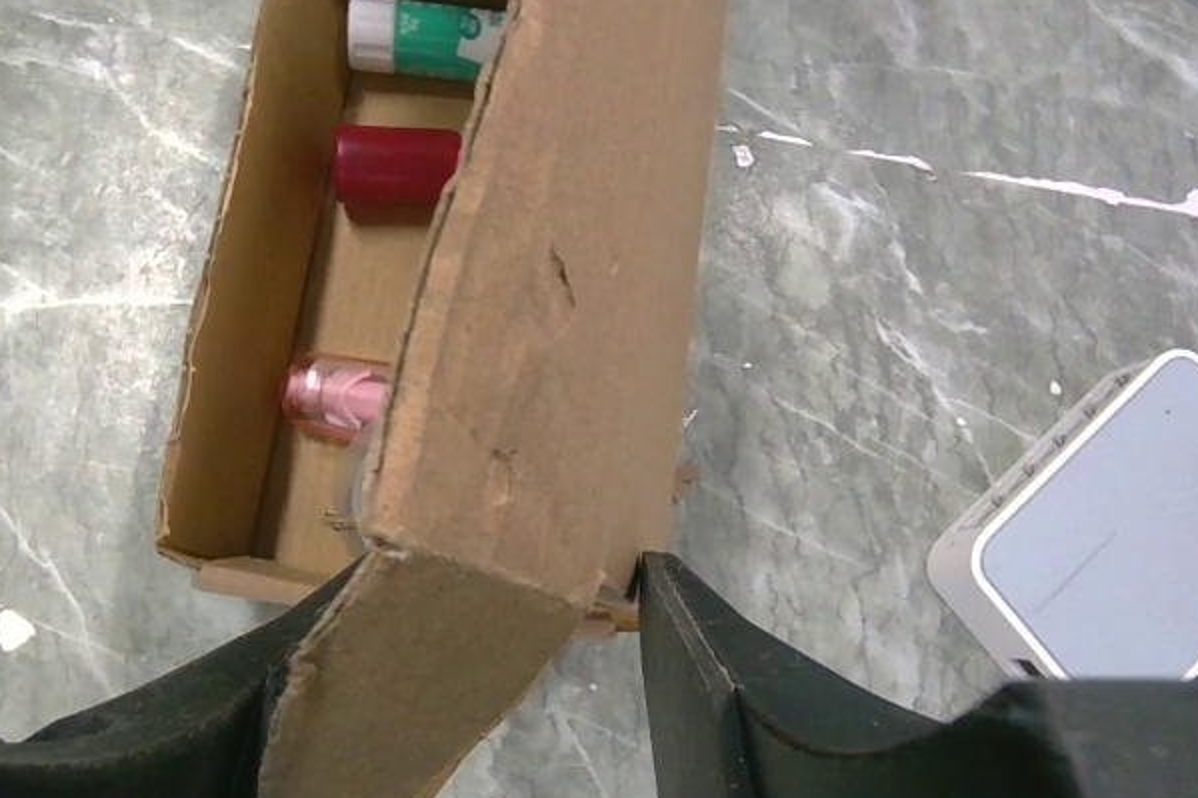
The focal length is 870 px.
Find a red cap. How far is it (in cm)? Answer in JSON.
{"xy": [393, 163], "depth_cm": 22.9}
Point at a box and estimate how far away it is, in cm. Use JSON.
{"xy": [1107, 567], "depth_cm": 23.8}
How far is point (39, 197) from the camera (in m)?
0.236
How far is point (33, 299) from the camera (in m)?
0.231
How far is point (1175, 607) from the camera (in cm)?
23.9
